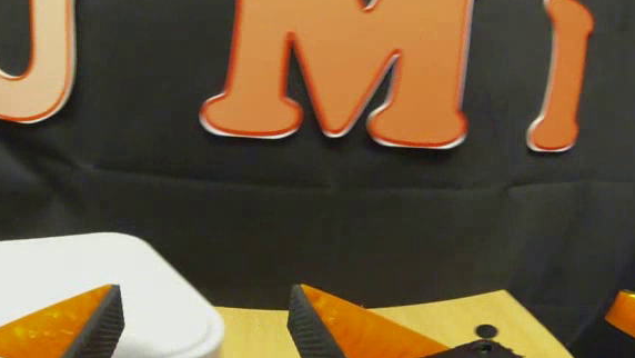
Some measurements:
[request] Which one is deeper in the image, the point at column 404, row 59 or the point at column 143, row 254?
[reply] the point at column 404, row 59
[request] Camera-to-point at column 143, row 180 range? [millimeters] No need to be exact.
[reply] 440 millimeters
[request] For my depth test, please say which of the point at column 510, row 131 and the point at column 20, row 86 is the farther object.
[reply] the point at column 510, row 131
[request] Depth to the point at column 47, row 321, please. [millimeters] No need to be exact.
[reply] 89 millimeters
